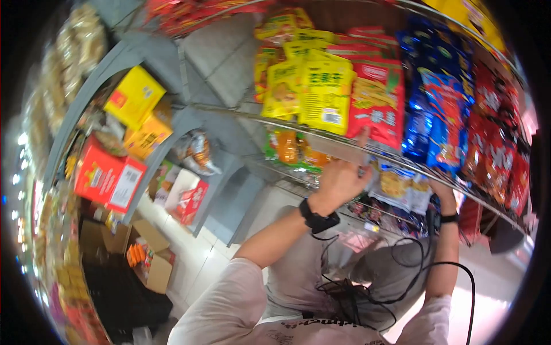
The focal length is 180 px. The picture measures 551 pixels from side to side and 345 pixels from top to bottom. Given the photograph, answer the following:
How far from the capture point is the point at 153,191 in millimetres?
671

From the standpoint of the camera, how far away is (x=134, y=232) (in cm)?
107.1

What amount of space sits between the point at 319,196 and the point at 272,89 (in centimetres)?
30.7

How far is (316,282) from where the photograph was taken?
442 mm

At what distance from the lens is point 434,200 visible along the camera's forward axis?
0.492 m

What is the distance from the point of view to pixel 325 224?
0.375 meters

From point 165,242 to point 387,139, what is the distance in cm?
154.1

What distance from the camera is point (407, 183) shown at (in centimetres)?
39.4

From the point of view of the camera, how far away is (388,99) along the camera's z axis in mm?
299

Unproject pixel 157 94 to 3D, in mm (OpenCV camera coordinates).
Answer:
(-294, -201, 339)

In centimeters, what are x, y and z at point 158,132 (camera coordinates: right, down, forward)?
(-31.0, -11.3, 39.1)

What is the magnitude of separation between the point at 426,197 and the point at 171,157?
101.1 cm

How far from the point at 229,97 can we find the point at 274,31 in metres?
0.267

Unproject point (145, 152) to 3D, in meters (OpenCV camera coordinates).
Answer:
(-0.363, -0.061, 0.398)

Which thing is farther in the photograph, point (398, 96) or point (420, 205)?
point (420, 205)

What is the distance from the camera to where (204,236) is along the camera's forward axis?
1162mm

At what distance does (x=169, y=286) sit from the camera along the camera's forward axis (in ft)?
3.550

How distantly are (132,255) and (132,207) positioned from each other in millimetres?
975

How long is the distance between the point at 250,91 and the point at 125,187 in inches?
18.77
